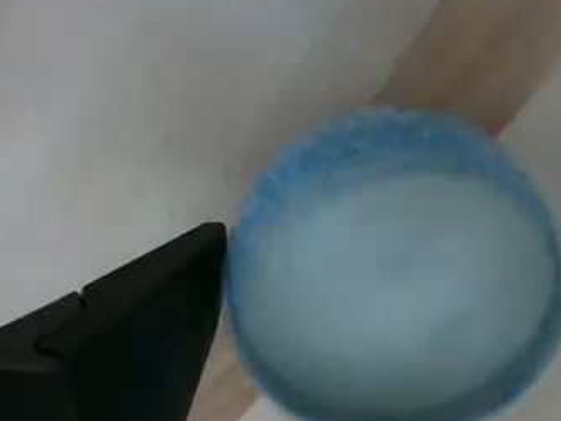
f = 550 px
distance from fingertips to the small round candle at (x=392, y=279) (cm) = 1.0
